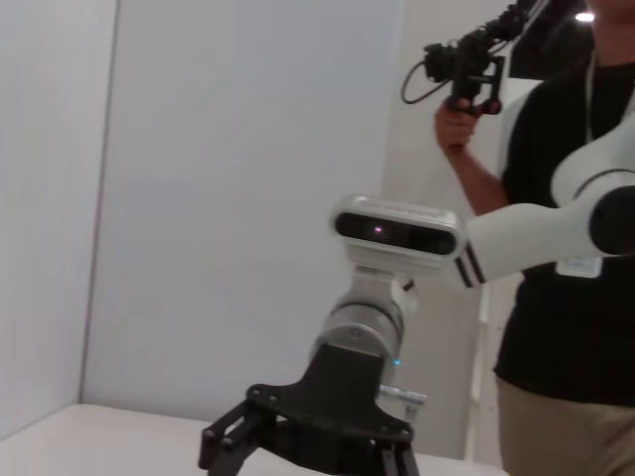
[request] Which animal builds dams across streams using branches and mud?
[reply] The beaver
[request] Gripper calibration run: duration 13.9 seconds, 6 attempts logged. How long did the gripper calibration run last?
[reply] 13.9 seconds
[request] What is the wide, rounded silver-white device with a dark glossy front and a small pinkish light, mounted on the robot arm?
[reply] It is a camera.
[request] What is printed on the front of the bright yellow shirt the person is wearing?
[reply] The person's shirt is not yellow; it is black.
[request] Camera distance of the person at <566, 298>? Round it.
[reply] The camera is 91 cm from the person at <566, 298>.
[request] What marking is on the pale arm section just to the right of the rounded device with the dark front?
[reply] Dark stripes
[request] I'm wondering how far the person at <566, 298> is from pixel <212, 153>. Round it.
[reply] Around 56 cm.
